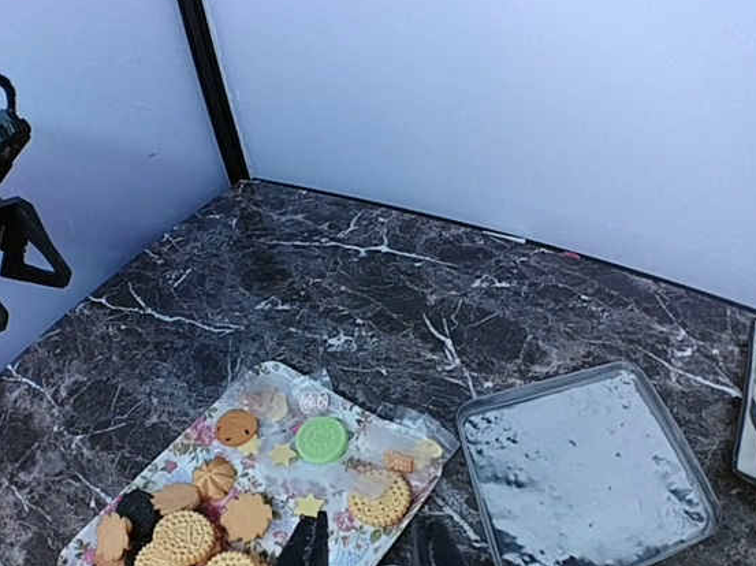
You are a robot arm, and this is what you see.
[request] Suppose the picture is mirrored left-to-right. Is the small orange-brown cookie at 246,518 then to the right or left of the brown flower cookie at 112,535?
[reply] left
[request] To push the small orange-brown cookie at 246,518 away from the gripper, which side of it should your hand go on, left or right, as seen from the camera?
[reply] right
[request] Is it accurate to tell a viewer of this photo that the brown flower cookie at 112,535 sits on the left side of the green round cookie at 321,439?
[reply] yes
